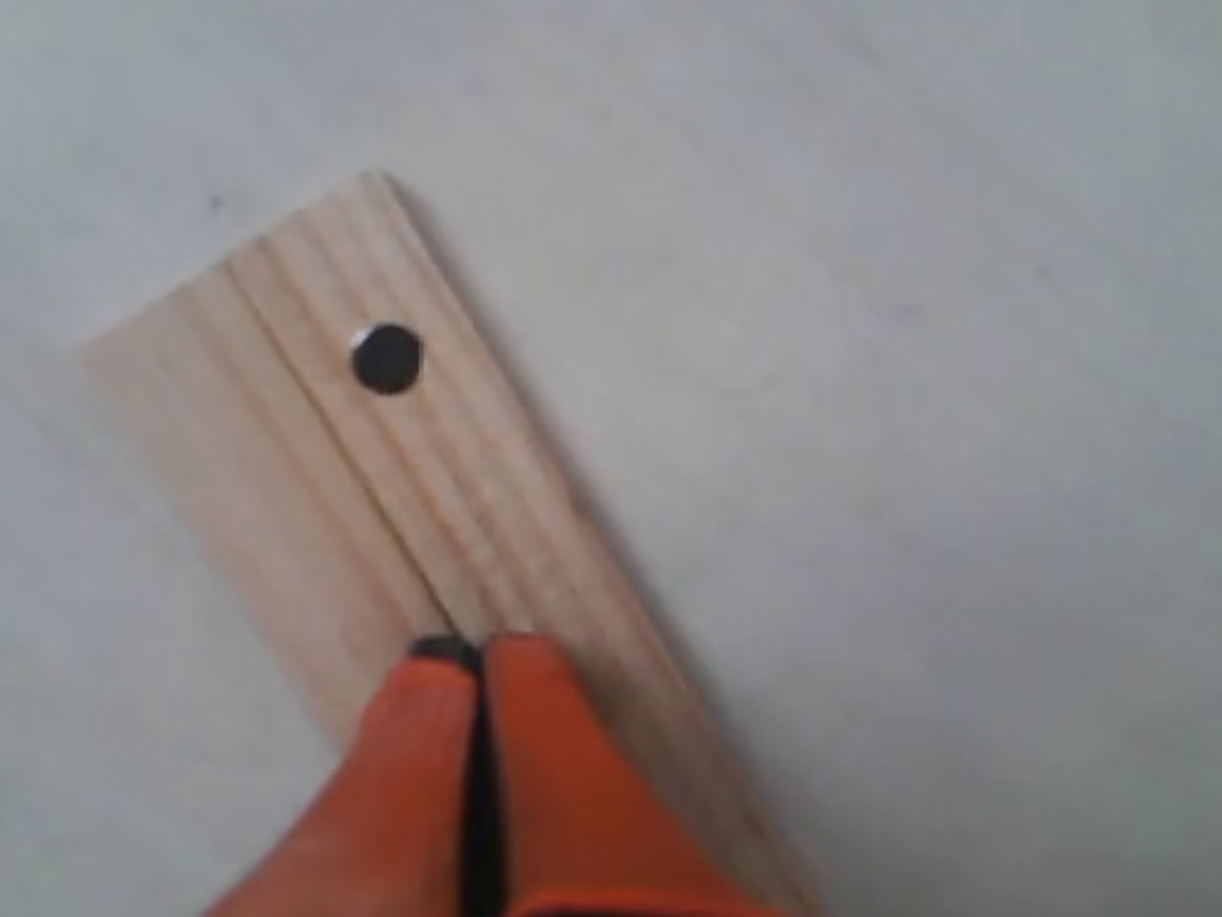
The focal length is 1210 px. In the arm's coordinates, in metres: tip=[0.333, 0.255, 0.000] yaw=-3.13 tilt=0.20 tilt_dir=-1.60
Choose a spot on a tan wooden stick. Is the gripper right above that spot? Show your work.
Tan wooden stick: at (422, 504)
Going straight down, the gripper lands at: (481, 674)
Offset right in the picture ≈ -0.007 m
Offset up in the picture ≈ 0.019 m
Picture right, in the arm's axes = (cos(yaw), sin(yaw)) = (cos(-3.13), sin(-3.13)) = (-1.000, -0.012)
Picture up, in the arm's axes = (-sin(yaw), cos(yaw)) = (0.012, -1.000)
Move = offset right · picture right + offset up · picture up = -0.007 · (-1.000, -0.012) + 0.019 · (0.012, -1.000) = (0.007, -0.019) m
New position = tip + move = (0.333, 0.255) + (0.007, -0.019) = (0.340, 0.236) m
Distance to move = √(0.007² + (-0.019)²) = 0.02025 m
Lined up (within 0.02 m)? 0.02025 ≥ 0.02, so no
